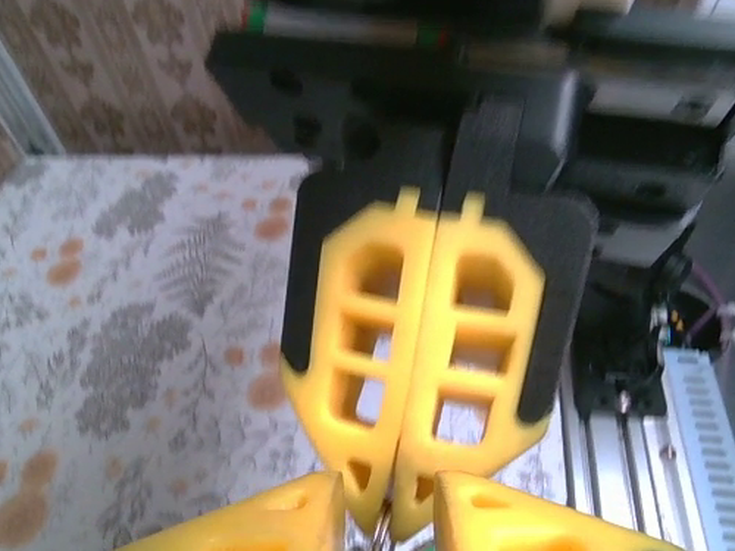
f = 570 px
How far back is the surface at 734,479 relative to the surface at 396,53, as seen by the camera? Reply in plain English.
Seen from the camera, the surface at 734,479 lies further off than the surface at 396,53 by about 31.7 cm.
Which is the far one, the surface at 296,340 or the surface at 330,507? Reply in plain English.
As for the surface at 296,340 and the surface at 330,507, the farther away is the surface at 296,340.
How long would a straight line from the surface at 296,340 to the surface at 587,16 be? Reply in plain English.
Straight-line distance, the surface at 296,340 to the surface at 587,16: 7.7 cm.
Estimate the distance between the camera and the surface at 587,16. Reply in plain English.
Seen from the camera, the surface at 587,16 lies at a depth of 9.8 cm.
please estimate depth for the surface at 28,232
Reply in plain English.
From where the picture was taken, the surface at 28,232 is about 70.7 cm away.
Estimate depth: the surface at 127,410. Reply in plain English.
The surface at 127,410 appears at a camera distance of 51.8 cm.
